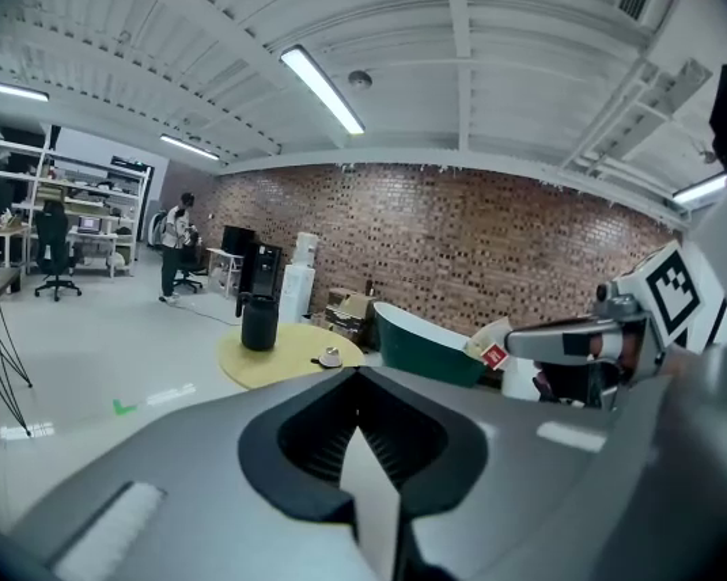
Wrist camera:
Q: Work out which of the spot @ column 257, row 322 and the spot @ column 489, row 335 is closer to the camera.
A: The spot @ column 489, row 335.
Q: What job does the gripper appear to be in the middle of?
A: It seems to be a tabletop task, perhaps making tea, with another gripper holding a small item with a red tag.
Q: How far off is the spot @ column 257, row 322 from the spot @ column 489, row 335? I need it in meters.
A: 0.71 m.
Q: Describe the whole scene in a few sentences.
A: The view looks past a grey and black gripper into a big room with a white ceiling, strip lights and a patterned brick wall. A round yellow table with a dark container and a small item on it stands in the middle, with a green and white tub behind it. On the left are shelves, office chairs and someone standing, and on the right is another gripper with a black and white square marker.
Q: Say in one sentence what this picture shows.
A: A wrist camera view of a large room with a brick wall, a round yellow table holding a dark jug-like container, and a second gripper on the right.
Q: Give me the range from the camera to pixel column 253, row 348. I need it in meters.
A: 0.70 m.
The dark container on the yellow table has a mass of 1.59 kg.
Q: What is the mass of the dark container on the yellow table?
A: 1.59 kg
